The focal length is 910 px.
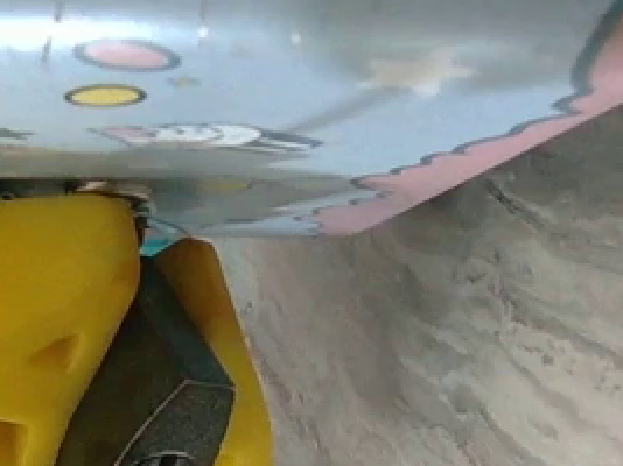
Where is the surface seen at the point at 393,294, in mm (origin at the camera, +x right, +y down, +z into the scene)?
(19, 15, 218)

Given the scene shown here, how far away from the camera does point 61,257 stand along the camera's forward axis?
9.1 cm

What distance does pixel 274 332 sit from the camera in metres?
0.312

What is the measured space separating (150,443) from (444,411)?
11.4 centimetres

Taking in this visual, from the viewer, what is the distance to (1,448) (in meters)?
0.094

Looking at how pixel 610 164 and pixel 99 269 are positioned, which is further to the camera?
pixel 610 164

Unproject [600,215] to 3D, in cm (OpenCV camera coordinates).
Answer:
(4.3, -0.2, 14.4)

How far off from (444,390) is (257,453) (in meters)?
0.084

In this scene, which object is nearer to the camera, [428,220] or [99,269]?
[99,269]

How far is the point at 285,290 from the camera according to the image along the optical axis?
29.8 cm

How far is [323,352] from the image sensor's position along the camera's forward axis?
26.6 centimetres

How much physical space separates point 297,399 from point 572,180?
0.534 ft

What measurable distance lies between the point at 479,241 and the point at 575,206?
1.19 inches

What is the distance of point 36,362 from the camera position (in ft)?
0.294

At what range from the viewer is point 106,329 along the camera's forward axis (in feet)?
0.306

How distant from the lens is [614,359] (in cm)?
14.2
